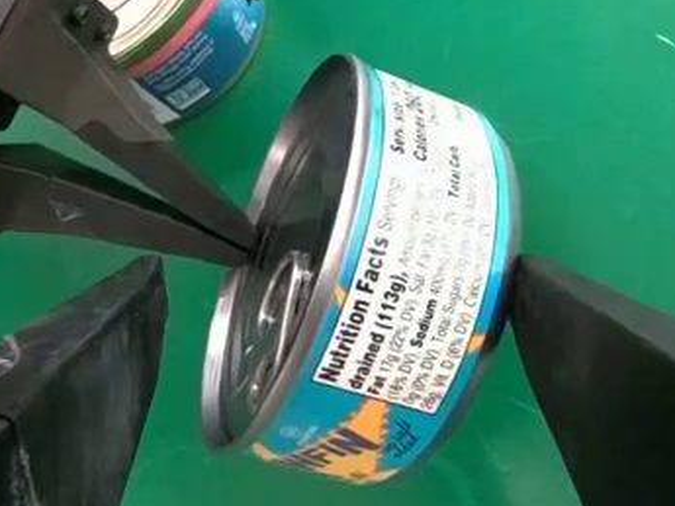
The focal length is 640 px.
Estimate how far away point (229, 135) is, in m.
0.225
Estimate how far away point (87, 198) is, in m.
0.151
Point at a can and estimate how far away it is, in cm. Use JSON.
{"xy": [359, 315], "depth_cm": 10.4}
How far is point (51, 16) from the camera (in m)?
0.138
